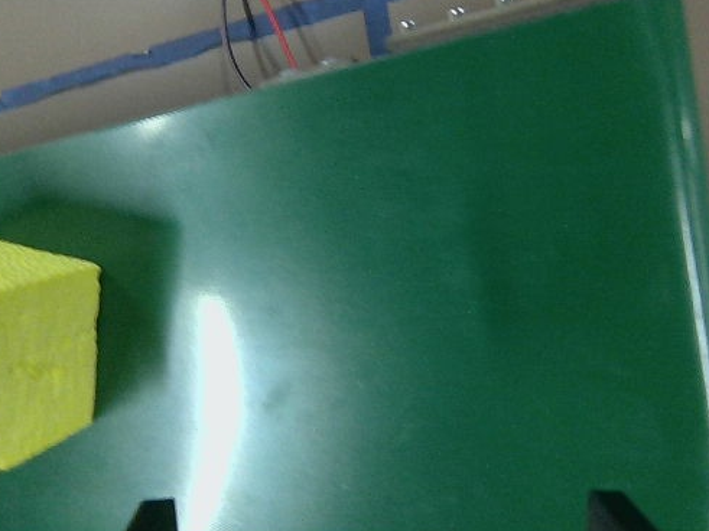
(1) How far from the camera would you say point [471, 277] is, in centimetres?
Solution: I'd say 19.4cm.
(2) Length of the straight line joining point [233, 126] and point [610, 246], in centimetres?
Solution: Best guess: 11.7cm.
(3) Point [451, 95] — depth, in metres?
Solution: Its depth is about 0.188m.
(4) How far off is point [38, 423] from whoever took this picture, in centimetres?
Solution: It's roughly 21.8cm from the lens.
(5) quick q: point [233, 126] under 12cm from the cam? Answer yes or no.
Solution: No
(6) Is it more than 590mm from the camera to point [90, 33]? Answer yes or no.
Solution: No
